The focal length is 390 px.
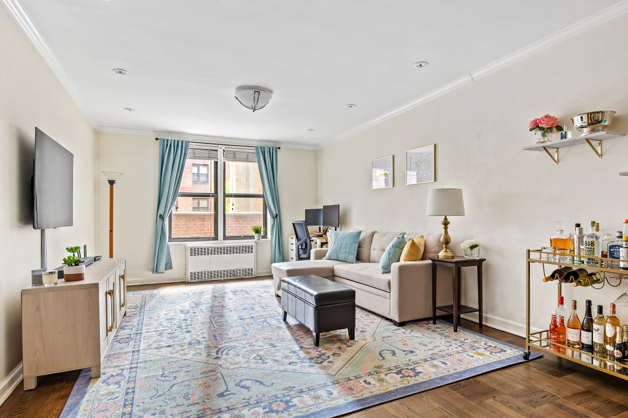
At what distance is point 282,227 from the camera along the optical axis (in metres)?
7.36

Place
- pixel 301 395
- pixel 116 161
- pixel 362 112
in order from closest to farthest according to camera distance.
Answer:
1. pixel 301 395
2. pixel 362 112
3. pixel 116 161

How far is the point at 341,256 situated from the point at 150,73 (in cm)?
310

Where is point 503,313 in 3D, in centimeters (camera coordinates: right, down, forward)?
(178, 98, 353)

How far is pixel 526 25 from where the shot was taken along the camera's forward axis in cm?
285

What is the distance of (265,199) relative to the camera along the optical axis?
7.33m

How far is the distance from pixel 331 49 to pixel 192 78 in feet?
5.04

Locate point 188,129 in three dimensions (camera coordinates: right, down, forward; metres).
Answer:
(-1.95, -1.26, 6.35)

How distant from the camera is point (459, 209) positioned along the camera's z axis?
3.74m

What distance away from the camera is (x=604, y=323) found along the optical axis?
2.45 metres

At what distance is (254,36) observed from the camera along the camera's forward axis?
10.3ft

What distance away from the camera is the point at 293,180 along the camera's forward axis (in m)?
7.48

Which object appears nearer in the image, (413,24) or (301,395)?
(301,395)

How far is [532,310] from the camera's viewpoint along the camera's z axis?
10.5ft

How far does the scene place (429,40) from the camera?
3.12 metres

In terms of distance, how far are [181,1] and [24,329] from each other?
2318mm

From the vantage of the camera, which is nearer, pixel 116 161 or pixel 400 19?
pixel 400 19

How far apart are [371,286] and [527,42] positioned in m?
2.71

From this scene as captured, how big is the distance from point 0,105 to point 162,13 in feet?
3.81

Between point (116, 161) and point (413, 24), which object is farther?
point (116, 161)

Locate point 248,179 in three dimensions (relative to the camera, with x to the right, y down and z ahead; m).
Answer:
(-1.19, -0.53, 7.34)

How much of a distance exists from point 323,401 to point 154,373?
127cm

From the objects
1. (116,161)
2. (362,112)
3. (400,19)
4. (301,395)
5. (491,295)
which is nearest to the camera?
(301,395)
